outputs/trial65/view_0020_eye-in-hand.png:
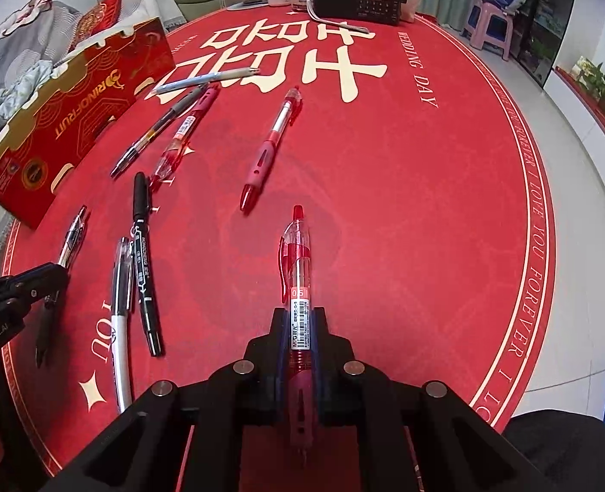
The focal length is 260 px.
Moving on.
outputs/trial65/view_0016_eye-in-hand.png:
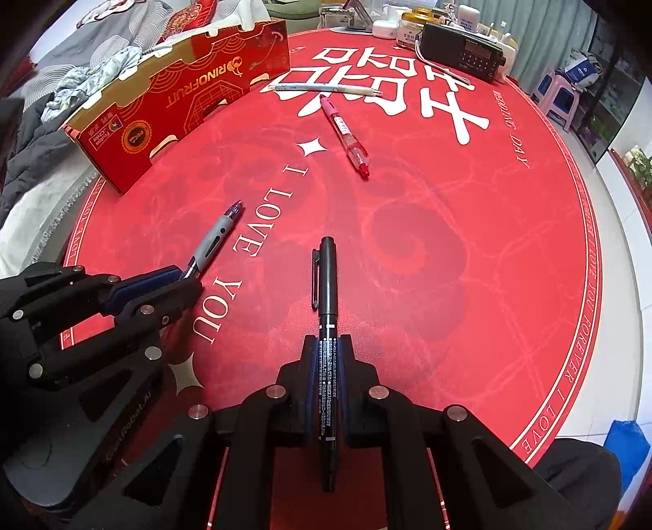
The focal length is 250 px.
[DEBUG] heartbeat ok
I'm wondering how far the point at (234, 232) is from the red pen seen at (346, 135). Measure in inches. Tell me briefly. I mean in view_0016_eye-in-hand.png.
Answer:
Straight line: 4.8 inches.
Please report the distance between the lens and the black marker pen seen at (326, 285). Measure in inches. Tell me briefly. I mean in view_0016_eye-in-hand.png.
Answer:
It's 5.2 inches away.
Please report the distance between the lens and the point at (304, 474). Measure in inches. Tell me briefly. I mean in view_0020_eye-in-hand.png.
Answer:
I'd estimate 3.7 inches.
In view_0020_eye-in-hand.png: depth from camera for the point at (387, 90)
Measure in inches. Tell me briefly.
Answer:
The point at (387, 90) sits about 8.5 inches away.
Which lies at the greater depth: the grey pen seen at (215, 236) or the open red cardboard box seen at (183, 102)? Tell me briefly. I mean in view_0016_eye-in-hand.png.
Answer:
Looks like the open red cardboard box.
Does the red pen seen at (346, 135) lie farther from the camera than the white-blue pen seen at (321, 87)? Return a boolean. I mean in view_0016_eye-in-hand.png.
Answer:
false
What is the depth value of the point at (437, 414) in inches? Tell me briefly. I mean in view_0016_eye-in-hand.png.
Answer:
2.8 inches, roughly.
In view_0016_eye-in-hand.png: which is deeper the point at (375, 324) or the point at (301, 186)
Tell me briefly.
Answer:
Probably the point at (301, 186).
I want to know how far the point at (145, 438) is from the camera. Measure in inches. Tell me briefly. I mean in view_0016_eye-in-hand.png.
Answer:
Looks like 4.0 inches.
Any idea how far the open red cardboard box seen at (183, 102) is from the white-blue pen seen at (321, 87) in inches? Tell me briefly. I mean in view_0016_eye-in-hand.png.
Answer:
approx 6.2 inches
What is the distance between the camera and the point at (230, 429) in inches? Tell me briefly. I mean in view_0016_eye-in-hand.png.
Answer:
The depth is 2.6 inches.
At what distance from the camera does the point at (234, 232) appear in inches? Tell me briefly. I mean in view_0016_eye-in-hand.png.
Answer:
Looks like 6.2 inches.
